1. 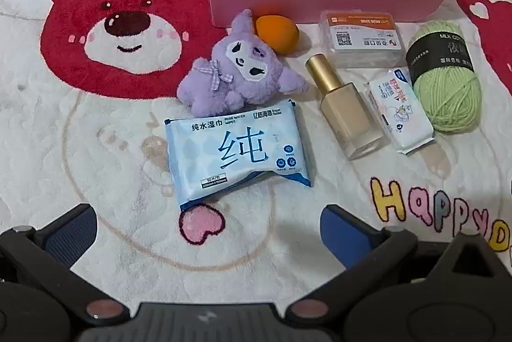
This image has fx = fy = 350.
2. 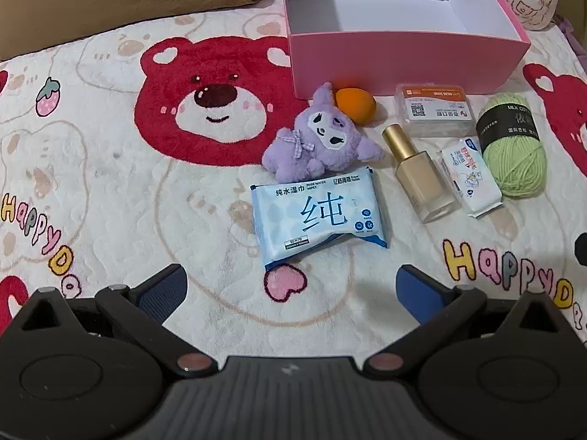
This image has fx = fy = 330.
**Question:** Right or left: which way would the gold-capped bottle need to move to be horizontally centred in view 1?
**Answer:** left

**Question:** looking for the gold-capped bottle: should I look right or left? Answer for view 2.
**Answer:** right

